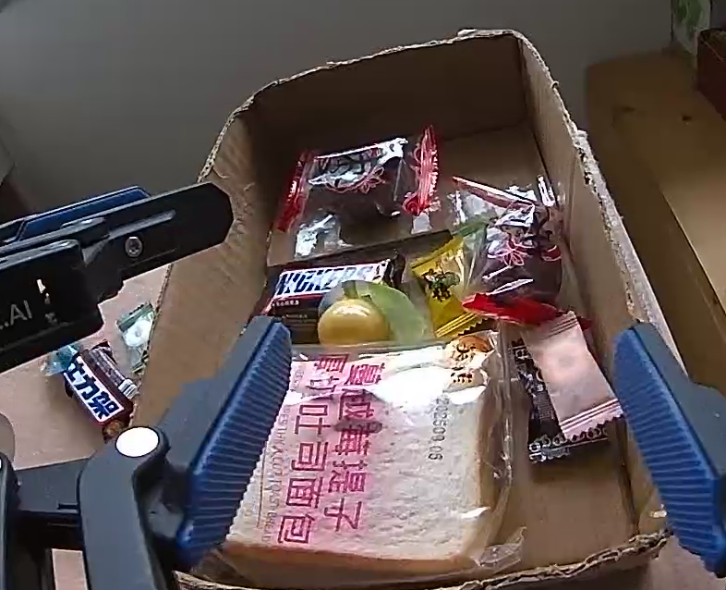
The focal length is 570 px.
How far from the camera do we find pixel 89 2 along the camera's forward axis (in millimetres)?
643

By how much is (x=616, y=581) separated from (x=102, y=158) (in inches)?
35.69

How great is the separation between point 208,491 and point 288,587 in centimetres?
11.4

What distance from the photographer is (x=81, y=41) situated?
0.688m

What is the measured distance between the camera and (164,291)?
0.752 feet

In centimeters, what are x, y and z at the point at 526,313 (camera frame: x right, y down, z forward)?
(6.1, 0.8, 21.0)

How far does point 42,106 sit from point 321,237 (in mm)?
726

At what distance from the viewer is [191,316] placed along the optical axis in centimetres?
23.9

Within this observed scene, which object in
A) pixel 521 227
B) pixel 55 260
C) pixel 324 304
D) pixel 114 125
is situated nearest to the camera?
pixel 55 260

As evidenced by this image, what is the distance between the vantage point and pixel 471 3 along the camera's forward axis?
2.160 feet

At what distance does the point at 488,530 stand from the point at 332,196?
18.2 cm

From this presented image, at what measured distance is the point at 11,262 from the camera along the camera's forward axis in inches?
3.82

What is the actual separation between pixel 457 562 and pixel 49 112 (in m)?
0.890

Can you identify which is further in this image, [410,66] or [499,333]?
[410,66]

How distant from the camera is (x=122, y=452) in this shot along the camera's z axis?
0.082m

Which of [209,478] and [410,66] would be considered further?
[410,66]

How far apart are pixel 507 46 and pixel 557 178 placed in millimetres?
83

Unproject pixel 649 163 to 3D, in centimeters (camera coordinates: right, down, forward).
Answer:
(33.3, -14.5, 59.0)

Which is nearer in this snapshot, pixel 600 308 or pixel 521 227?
pixel 600 308

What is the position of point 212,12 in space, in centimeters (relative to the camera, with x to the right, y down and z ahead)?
(-20.9, -35.7, 66.5)

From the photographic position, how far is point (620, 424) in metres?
0.185

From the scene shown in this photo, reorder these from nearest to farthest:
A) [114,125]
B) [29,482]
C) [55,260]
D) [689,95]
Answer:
[29,482]
[55,260]
[689,95]
[114,125]

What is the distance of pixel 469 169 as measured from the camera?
303 mm
